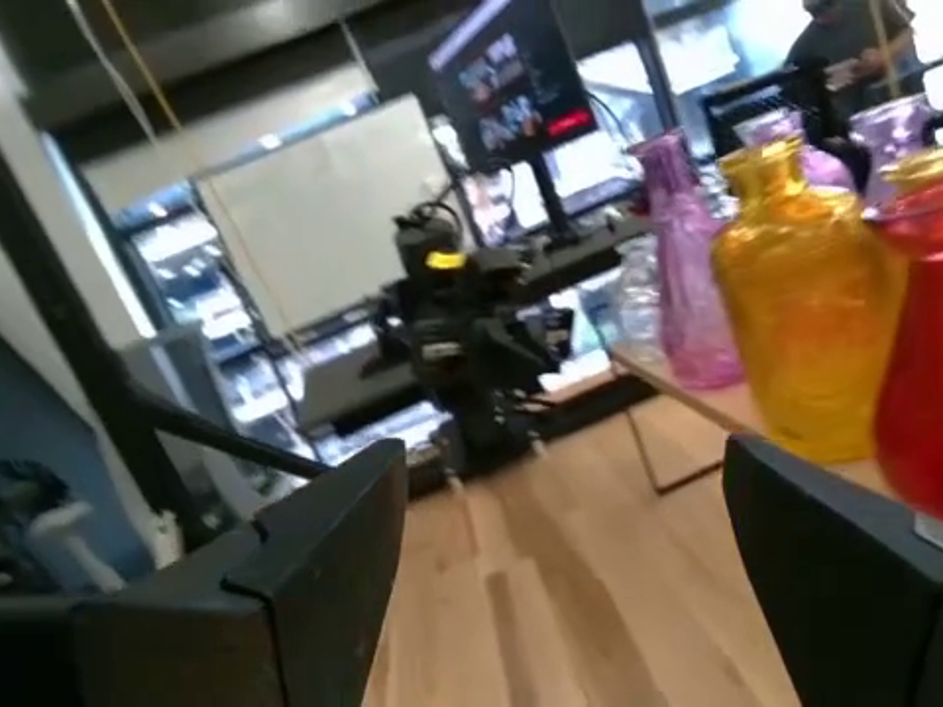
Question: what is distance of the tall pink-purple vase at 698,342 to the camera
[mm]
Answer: 370

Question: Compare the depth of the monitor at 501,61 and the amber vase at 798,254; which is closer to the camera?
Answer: amber vase

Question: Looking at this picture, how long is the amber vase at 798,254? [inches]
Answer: 5.0

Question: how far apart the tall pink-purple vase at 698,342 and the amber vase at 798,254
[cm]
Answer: 13.6

